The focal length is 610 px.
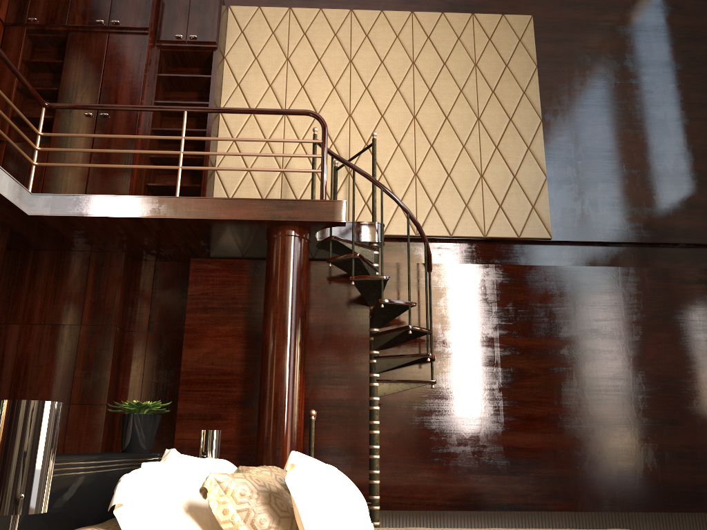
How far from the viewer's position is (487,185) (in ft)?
18.2

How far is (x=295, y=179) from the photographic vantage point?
5.50 metres

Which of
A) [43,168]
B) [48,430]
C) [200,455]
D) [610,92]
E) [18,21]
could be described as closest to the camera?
[48,430]

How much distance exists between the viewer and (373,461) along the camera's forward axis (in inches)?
168

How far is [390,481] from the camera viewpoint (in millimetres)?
4265

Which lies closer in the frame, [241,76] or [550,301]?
[550,301]

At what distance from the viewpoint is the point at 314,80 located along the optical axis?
580cm

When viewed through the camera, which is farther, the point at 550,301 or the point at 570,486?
the point at 550,301

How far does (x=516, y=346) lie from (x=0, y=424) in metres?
4.00

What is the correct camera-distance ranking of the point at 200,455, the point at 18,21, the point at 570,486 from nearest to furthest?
the point at 200,455 < the point at 570,486 < the point at 18,21

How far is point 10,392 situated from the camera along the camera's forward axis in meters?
4.66

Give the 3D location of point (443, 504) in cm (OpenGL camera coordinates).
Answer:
(62, -166, -423)

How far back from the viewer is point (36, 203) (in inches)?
167

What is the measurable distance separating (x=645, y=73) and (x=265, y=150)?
3766 millimetres

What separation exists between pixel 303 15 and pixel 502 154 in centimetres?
238

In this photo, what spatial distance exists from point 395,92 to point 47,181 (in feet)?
10.3

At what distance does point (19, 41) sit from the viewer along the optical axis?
5278 millimetres

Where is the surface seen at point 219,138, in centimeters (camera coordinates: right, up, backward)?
(-98, 93, -448)

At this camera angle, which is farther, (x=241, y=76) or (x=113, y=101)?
(x=241, y=76)

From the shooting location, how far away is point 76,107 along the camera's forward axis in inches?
178

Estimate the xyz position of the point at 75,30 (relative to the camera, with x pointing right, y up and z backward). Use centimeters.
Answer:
(-242, 205, -534)

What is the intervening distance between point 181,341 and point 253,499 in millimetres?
3782

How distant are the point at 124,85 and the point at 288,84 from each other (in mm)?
1459
